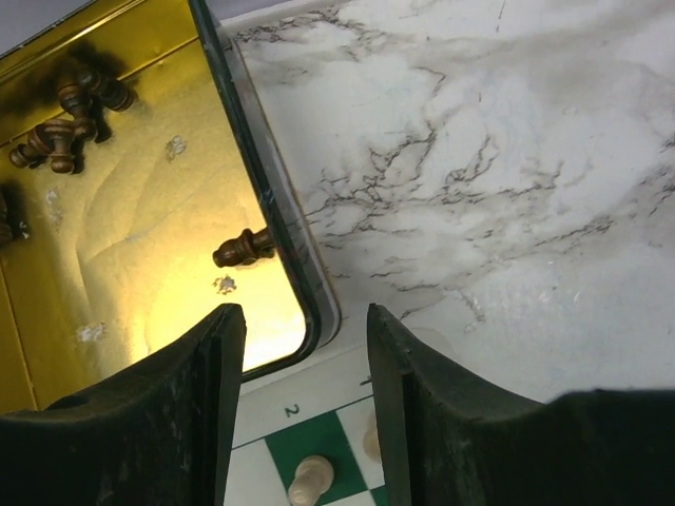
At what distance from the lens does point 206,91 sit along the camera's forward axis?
23.5 cm

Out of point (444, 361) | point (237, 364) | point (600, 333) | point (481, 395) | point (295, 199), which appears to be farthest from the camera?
point (295, 199)

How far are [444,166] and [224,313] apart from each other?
127 mm

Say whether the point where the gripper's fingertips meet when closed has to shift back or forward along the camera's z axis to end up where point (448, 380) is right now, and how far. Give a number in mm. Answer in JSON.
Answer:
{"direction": "back", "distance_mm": 64}

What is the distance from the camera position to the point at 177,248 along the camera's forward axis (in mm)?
230

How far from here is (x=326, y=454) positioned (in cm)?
20.6

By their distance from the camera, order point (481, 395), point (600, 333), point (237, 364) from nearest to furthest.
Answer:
point (481, 395) → point (237, 364) → point (600, 333)

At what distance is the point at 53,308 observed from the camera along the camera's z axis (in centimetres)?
24.0

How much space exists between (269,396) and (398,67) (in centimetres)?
16.7

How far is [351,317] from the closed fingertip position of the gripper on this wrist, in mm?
65

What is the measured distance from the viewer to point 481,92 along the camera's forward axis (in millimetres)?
209

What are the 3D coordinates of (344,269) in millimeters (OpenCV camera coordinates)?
(3, 8, 214)

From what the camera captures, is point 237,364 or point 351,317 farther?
point 351,317

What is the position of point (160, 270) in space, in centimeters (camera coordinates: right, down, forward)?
(-9.0, 0.9, 23.1)

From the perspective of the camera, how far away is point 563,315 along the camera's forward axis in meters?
0.19

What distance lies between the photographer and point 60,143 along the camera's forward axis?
237 millimetres

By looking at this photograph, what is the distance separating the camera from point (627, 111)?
0.20 m

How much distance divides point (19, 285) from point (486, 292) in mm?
244

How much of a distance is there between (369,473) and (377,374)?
103mm

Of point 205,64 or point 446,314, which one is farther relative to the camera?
point 205,64

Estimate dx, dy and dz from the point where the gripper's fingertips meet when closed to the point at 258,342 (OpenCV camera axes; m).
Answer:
(-0.026, 0.022, 0.067)

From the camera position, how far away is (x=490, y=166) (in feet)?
0.67

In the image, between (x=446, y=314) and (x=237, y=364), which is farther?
(x=446, y=314)

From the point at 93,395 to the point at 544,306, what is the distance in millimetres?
177

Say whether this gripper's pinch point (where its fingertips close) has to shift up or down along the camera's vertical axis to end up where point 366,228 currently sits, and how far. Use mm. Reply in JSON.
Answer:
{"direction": "up", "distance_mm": 31}

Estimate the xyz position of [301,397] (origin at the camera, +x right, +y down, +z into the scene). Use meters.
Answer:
(-0.017, 0.067, 0.211)

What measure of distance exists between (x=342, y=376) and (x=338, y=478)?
45mm
